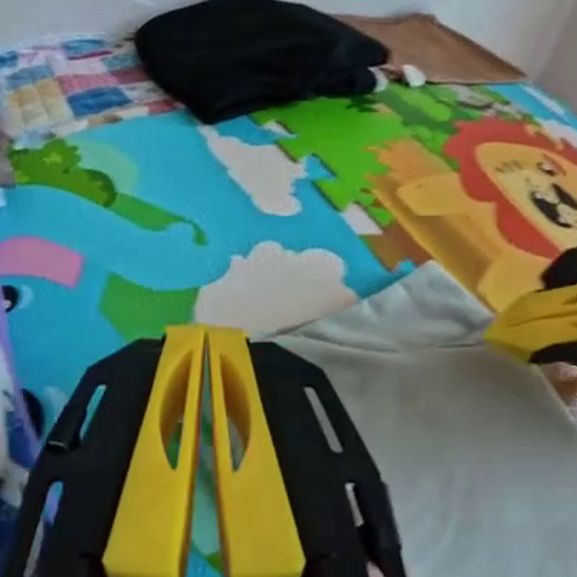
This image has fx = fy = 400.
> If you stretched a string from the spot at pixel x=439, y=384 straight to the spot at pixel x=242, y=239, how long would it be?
22.4 cm
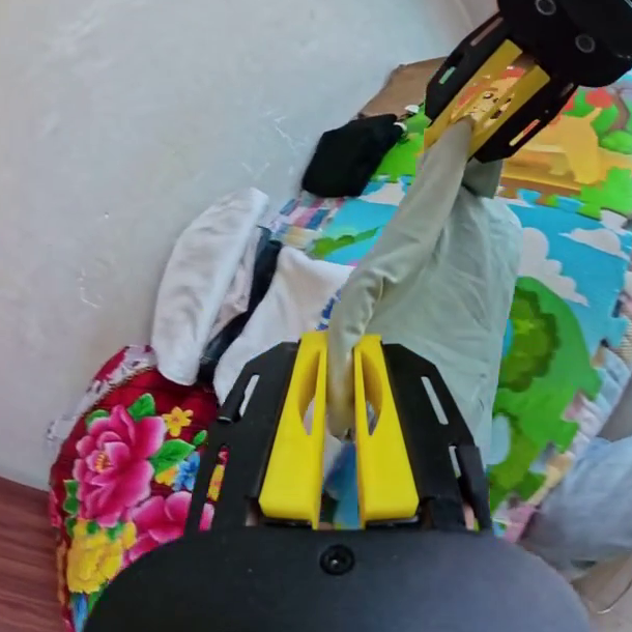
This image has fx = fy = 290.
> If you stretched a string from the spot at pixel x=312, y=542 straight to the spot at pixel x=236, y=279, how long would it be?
71.7 cm
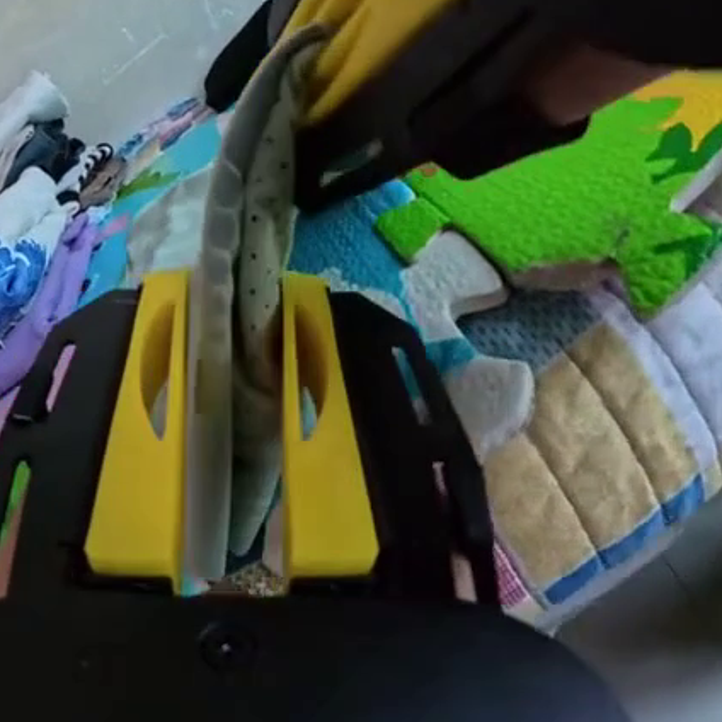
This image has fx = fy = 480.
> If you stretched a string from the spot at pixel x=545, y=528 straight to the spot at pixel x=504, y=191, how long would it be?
16.6 cm
